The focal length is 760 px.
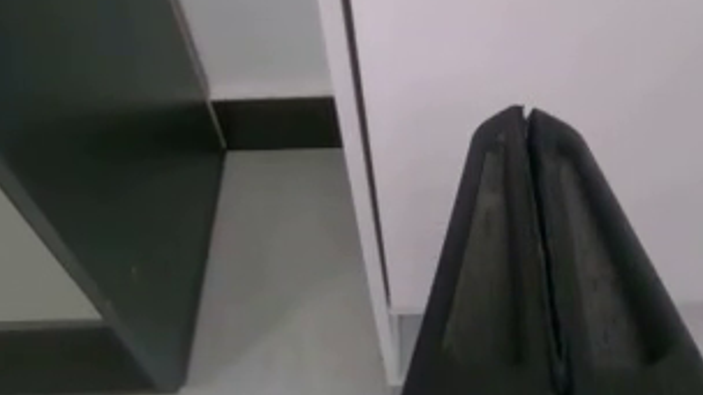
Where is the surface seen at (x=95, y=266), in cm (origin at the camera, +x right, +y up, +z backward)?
(-13.7, -3.8, -43.9)

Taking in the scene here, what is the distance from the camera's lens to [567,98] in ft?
0.960

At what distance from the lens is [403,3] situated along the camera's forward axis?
260 mm

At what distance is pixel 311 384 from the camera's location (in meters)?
0.563

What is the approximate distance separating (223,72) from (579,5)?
418 mm

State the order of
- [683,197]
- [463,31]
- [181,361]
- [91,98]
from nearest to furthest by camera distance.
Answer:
[463,31]
[683,197]
[91,98]
[181,361]

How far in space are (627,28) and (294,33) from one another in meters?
0.367

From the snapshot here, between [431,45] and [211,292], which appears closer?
[431,45]

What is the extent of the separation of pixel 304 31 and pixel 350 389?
0.272 m

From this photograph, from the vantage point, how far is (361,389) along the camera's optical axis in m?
0.557

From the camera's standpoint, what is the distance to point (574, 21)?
26.1 centimetres

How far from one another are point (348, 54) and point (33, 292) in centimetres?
25.6

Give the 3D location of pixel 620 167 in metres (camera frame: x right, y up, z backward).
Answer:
(0.121, 0.013, -0.327)

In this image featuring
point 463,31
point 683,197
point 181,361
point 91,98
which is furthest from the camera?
point 181,361

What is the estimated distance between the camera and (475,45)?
0.897 feet

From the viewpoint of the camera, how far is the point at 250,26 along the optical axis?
0.591 m

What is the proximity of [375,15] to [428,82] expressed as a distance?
0.038 m

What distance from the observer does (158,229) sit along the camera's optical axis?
530 mm

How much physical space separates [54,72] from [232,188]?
0.942 feet

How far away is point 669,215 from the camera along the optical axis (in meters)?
0.355

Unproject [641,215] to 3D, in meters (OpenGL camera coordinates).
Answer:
(0.143, -0.009, -0.356)

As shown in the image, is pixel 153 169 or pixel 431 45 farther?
pixel 153 169

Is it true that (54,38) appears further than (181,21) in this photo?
No
